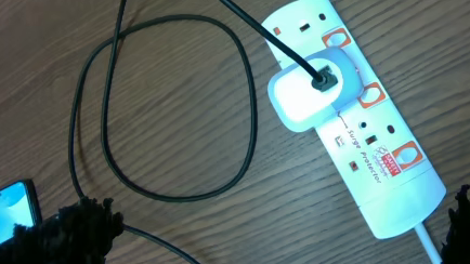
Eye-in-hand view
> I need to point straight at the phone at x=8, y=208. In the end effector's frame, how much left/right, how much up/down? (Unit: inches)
left: 12.0, down: 8.1
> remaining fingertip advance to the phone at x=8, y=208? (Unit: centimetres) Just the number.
22.2
